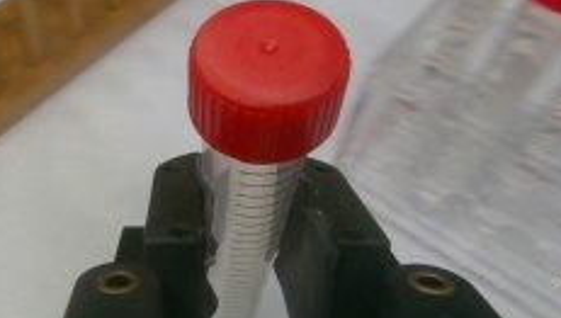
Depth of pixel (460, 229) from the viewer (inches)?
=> 9.1 inches.
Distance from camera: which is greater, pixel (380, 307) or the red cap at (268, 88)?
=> Pixel (380, 307).
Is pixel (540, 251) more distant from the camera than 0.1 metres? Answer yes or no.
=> Yes.
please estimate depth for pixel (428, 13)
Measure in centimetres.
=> 22.7 centimetres.
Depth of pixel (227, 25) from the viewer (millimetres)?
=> 55 millimetres.
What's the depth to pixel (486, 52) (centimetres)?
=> 22.5 centimetres.
